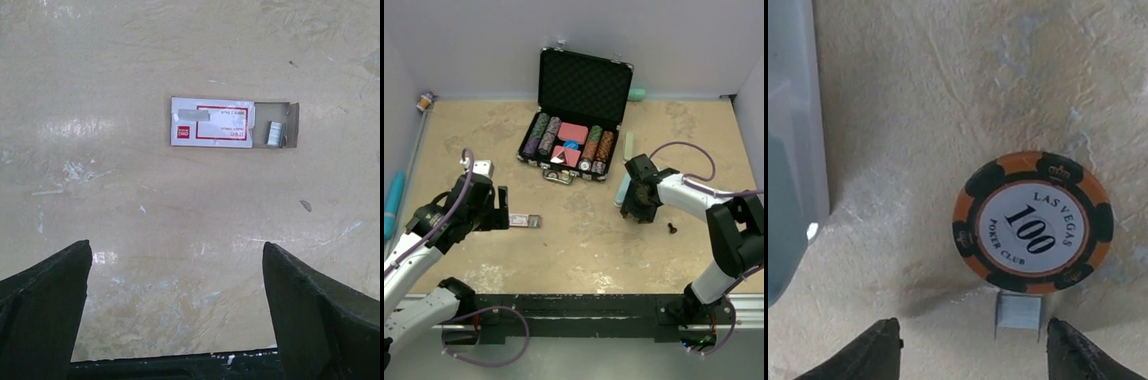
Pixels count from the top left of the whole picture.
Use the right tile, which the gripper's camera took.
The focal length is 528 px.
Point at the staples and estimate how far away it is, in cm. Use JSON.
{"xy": [1020, 315], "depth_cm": 15.1}
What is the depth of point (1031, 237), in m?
0.13
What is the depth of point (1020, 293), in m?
0.15
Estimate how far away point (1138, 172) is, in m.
0.12
